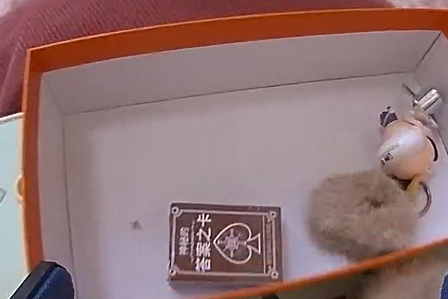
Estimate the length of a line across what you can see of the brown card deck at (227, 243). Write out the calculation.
True size ≈ 5.8 cm
Endpoints: (169, 242), (282, 244)
Size in the image = √((282 − 169)² + (244 − 242)²) = 113 px
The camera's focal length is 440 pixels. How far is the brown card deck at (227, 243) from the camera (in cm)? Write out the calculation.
Depth = focal length × true size ÷ size in the image = 440 × 5.8 ÷ 113 = 22.6 cm
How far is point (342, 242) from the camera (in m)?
0.221
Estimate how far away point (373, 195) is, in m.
0.228
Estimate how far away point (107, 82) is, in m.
0.239
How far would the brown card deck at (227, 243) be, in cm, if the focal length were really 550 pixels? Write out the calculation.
Depth = focal length × true size ÷ size in the image = 550 × 5.8 ÷ 113 = 28.2 cm
